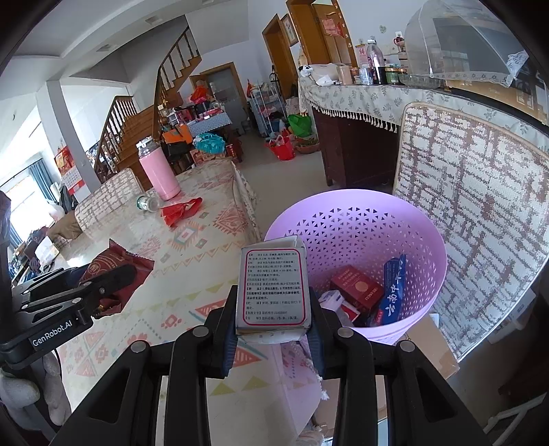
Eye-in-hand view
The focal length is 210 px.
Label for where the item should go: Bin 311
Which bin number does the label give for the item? The label says the item should go in bin 311.
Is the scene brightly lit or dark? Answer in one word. Bright
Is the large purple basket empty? No, there are several items inside the purple basket.
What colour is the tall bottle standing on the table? The tall bottle on the table is pink.
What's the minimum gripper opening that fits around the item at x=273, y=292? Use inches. 1.3
